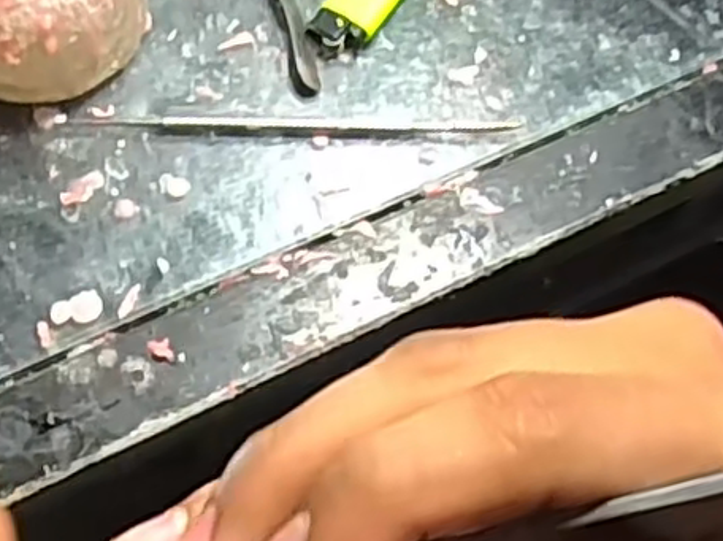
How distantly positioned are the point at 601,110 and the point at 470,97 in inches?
1.93

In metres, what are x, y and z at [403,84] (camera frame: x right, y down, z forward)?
(0.015, -0.068, 0.340)

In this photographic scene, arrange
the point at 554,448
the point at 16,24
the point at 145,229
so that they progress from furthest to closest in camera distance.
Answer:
the point at 145,229, the point at 16,24, the point at 554,448

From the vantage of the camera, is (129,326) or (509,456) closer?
(509,456)

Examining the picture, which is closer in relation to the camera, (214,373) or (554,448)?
(554,448)

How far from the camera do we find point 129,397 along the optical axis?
0.951 feet

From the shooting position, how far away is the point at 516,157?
33.9 cm

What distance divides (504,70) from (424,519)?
0.769 ft

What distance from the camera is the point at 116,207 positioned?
1.014 ft

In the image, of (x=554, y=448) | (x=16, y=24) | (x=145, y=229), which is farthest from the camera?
(x=145, y=229)

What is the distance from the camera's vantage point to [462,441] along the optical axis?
5.80 inches

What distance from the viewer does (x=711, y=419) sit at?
157mm

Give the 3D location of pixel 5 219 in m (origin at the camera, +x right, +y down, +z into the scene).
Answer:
(-0.117, -0.017, 0.303)

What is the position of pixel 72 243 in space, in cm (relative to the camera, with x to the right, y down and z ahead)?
(-9.4, -0.9, 30.3)

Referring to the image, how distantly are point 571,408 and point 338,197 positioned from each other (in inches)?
7.25

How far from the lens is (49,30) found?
0.929 ft

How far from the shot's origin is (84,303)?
11.67 inches

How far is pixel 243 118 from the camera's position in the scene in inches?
12.69

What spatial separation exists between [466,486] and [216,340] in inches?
6.50

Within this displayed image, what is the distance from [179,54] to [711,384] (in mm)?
229

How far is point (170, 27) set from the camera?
33.7cm

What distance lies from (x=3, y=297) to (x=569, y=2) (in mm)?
234
